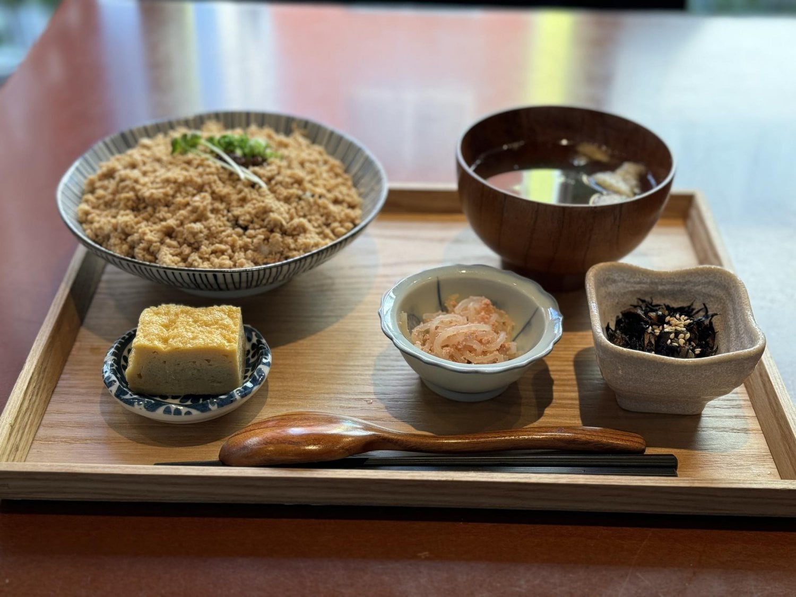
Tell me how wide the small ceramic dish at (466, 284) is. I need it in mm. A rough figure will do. Roughly 88 mm
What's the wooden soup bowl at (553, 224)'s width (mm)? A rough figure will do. Roughly 108 mm
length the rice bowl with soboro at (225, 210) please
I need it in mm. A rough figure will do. Roughly 168 mm
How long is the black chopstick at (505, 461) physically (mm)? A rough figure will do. Roughly 224 mm
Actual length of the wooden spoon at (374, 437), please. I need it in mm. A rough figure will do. Roughly 186 mm
